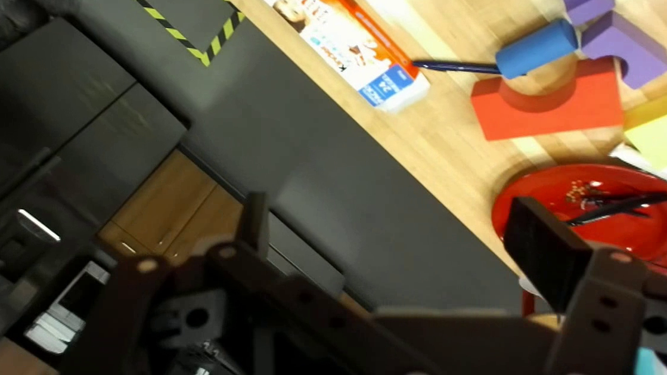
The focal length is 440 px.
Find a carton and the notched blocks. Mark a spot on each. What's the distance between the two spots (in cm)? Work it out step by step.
Carton: pixel (339, 35), depth ≈ 56.9 cm
Notched blocks: pixel (621, 44), depth ≈ 43.9 cm
Gap in the image plane ≈ 27.8 cm
Depth gap = 56.9 - 43.9 = 13.0 cm
Distance = √(gap in the image plane² + depth gap²) = √(27.8² + 13.0²) = 30.7 cm
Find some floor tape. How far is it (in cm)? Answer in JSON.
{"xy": [222, 37], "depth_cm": 193.1}
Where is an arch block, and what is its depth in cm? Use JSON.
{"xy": [592, 101], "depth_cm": 48.9}
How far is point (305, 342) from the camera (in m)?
0.080
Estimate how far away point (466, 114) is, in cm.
61.7
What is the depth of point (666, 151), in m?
0.497
